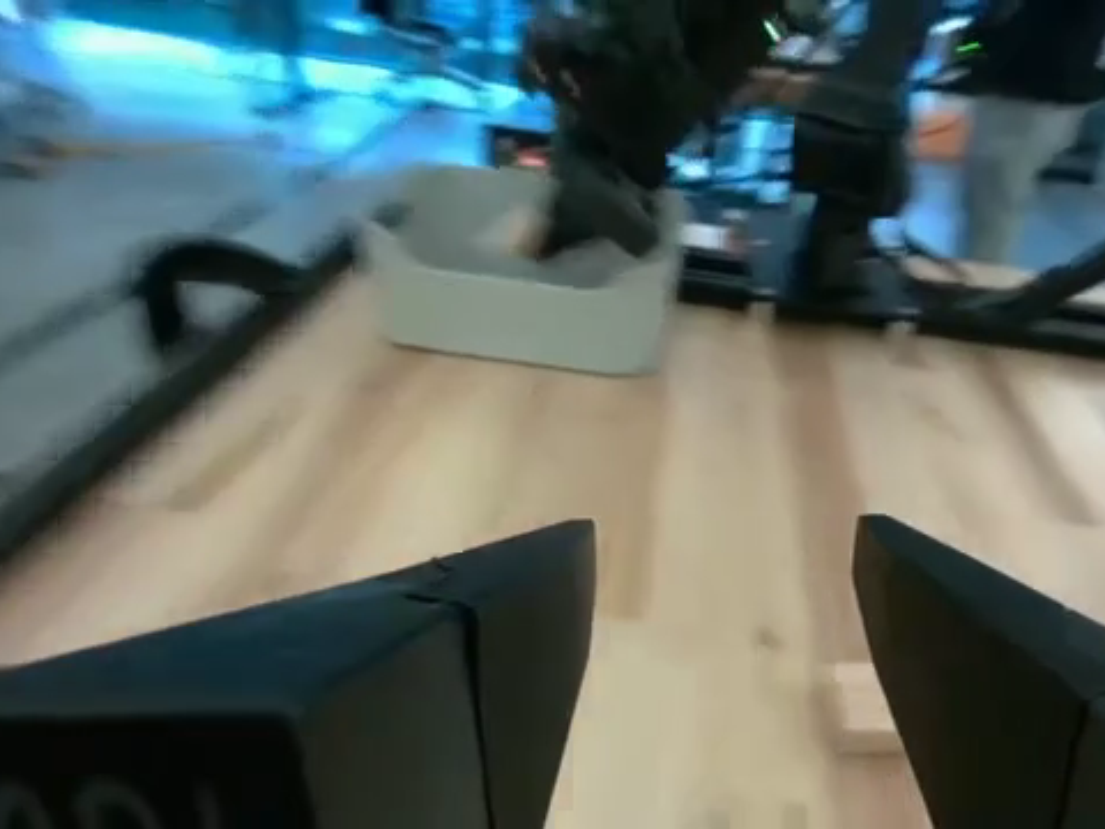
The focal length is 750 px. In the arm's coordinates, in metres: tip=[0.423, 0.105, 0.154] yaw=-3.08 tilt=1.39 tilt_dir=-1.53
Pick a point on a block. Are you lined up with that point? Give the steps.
Block: at (855, 703)
Spot straight below the gripper: below the image
Error right in the image ≈ 0.079 m
Error up in the image ≈ 0.096 m
Image right, in the arm's axes = (cos(yaw), sin(yaw)) = (cos(-3.08), sin(-3.08)) = (-0.998, -0.062)
Image up, in the arm's axes = (-sin(yaw), cos(yaw)) = (0.062, -0.998)
Move = error right * image right + error up * image up = 0.079 * (-0.998, -0.062) + 0.096 * (0.062, -0.998) = (-0.073, -0.101) m
New position = tip + move = (0.423, 0.105) + (-0.073, -0.101) = (0.350, 0.004) m
Length of the move = sqrt((-0.073)^2 + (-0.101)^2) = 0.125 m
Lined up (within 0.02 m)? 0.125 >= 0.02, so no
